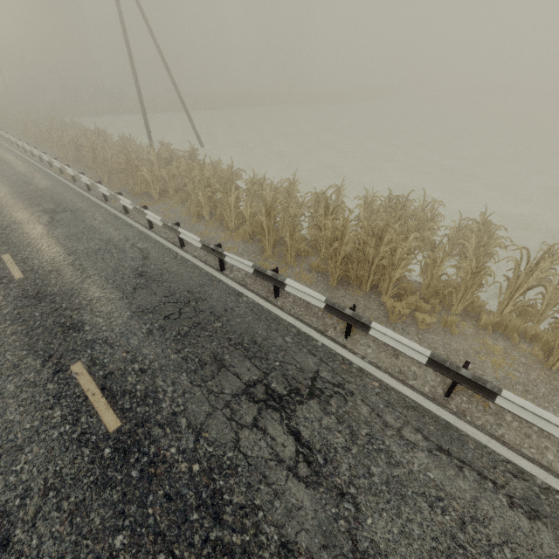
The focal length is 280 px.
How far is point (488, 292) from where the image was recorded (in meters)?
8.00

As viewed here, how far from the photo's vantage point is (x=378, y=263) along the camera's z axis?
655 centimetres

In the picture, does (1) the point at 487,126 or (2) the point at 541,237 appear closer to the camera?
(2) the point at 541,237

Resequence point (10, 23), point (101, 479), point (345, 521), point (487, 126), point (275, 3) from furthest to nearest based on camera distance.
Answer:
point (275, 3) > point (10, 23) > point (487, 126) > point (101, 479) > point (345, 521)

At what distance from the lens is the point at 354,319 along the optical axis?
5340mm

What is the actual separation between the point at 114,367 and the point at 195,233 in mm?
5760

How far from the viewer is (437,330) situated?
6184mm

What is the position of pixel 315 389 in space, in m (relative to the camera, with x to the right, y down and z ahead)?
(0.63, 1.90, 4.84)

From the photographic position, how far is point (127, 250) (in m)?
8.61

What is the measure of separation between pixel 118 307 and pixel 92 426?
9.24ft

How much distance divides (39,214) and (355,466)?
43.7 feet

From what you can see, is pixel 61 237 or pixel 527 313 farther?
pixel 61 237

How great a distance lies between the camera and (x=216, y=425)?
169 inches

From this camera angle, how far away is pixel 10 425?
433 cm

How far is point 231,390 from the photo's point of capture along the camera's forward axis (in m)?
4.78

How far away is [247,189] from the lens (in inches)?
463

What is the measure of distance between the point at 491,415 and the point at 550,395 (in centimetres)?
133

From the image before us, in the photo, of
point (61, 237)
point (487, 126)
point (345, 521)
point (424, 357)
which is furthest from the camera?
point (487, 126)

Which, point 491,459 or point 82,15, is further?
point 82,15
